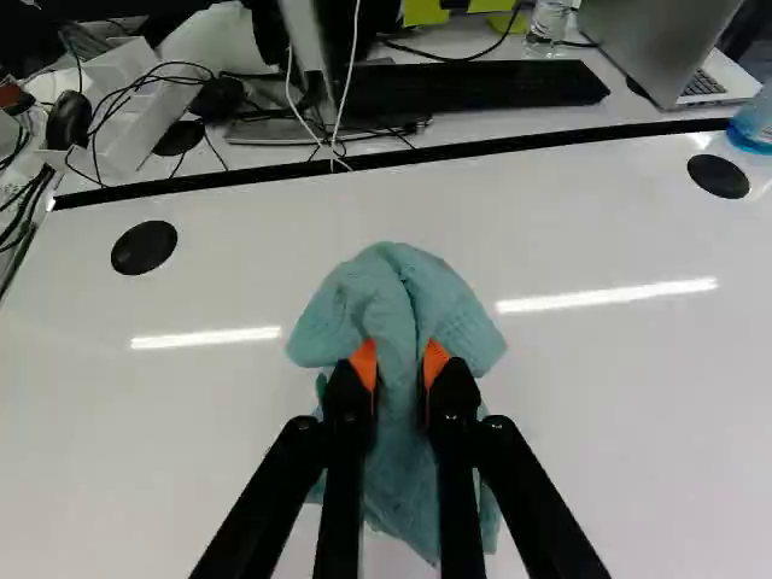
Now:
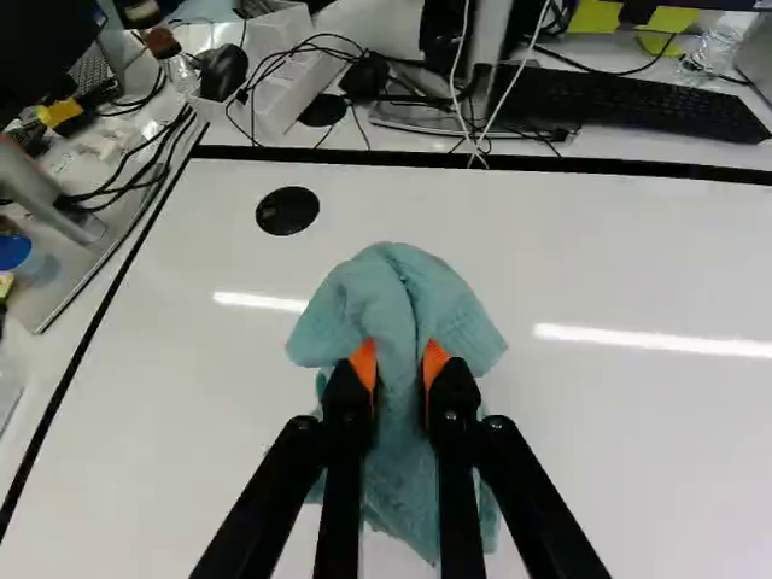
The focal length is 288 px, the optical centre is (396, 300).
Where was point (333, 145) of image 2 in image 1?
[189, 172]
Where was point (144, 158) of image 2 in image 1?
[8, 219]
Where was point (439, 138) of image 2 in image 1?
[296, 148]
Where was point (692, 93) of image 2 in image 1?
[533, 65]
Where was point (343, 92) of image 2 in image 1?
[197, 116]
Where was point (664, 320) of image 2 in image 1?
[512, 286]
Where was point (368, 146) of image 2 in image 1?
[225, 167]
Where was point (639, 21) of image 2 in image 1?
[465, 6]
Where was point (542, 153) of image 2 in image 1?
[396, 148]
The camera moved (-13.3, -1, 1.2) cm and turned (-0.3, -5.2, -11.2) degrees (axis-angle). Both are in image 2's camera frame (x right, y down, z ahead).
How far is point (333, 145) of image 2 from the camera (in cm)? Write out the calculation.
Same point in image 1: (189, 172)
Lens distortion: small
With the camera's turn undone = (189, 172) rotated by (0.3, 5.2, 11.2) degrees = (252, 144)
Disparity in x = 252 - 333 = -81 px
Pixels from centre = 252 - 396 = -144 px
Depth = (focal length × move right - pixels from centre × move ahead) / disparity = (288 × (-13.3) - (-144) × 1.2) / (-81) = (-3830.4 - (-172.8)) / (-81) = -3657.6 / (-81) = 45.2 cm
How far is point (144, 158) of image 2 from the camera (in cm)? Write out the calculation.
Same point in image 1: (8, 219)
Lens distortion: too large to triangulate
Depth by eye ≈ 50.7 cm
